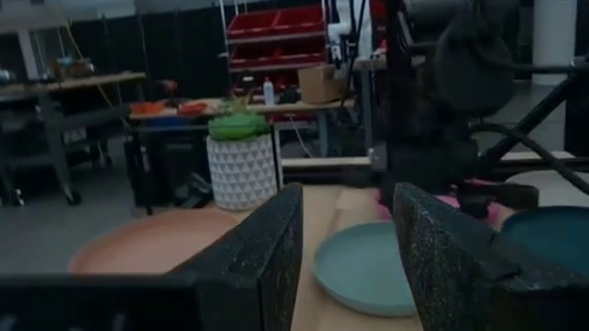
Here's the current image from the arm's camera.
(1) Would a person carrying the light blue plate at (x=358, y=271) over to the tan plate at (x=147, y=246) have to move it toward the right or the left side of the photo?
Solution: left
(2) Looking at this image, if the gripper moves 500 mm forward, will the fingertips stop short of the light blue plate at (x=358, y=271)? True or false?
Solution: false
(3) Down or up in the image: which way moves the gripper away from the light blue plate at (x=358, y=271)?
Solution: up
